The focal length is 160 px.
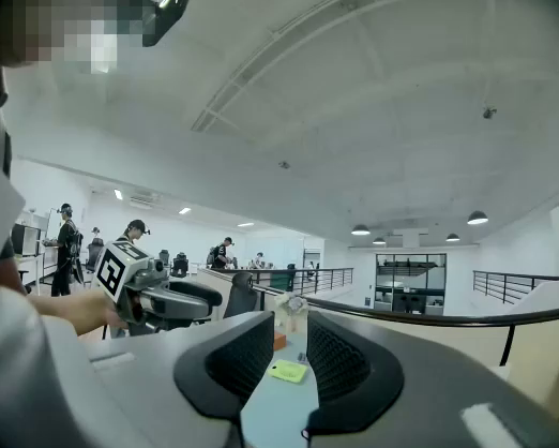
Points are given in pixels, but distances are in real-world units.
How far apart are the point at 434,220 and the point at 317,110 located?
19.372 feet

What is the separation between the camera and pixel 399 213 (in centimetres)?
496.9

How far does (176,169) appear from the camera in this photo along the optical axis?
2356 mm

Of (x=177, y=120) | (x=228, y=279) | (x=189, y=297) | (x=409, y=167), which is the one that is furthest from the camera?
(x=409, y=167)

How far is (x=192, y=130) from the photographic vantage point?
8.146 feet

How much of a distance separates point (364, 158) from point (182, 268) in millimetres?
5766

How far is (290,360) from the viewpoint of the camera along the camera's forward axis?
70.8cm

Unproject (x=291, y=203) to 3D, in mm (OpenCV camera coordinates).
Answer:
(312, -539, 4077)

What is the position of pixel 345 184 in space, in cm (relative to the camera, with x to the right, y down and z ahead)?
(179.0, -108.8, 412.0)

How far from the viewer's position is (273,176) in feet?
12.12

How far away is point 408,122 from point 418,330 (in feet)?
10.05

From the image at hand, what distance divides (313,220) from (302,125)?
106.99 inches

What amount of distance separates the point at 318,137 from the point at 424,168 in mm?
2633

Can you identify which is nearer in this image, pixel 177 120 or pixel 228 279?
pixel 228 279

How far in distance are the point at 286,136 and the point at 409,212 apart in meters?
5.08

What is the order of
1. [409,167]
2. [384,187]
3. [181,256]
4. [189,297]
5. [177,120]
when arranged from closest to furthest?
[189,297], [177,120], [409,167], [384,187], [181,256]

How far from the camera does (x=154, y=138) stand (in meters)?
2.09

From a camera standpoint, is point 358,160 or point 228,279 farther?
point 358,160

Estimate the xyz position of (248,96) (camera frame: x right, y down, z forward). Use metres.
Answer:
(-0.491, -1.938, 2.099)

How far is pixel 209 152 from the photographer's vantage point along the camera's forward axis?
8.956 ft

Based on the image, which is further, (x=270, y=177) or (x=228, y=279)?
(x=270, y=177)

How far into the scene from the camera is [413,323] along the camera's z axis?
61.5 centimetres

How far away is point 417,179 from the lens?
319.1cm
